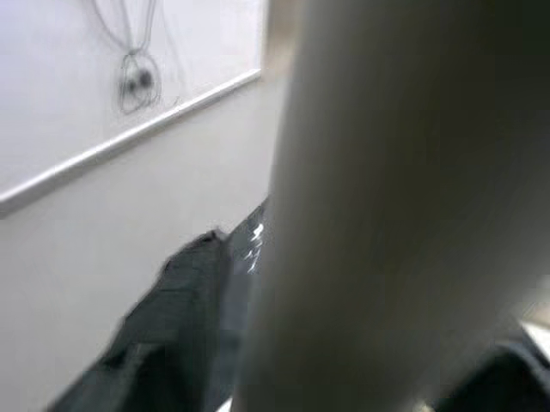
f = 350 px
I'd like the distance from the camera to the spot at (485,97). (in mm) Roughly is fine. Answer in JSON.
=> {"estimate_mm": 43}
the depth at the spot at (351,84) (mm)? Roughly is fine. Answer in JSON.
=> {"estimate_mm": 47}
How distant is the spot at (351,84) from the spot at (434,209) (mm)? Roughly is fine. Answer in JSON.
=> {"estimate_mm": 21}
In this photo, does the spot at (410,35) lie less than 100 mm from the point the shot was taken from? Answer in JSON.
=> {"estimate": true}
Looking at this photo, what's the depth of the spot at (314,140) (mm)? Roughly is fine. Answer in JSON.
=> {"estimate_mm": 51}
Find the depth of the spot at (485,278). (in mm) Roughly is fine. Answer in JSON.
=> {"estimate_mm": 50}
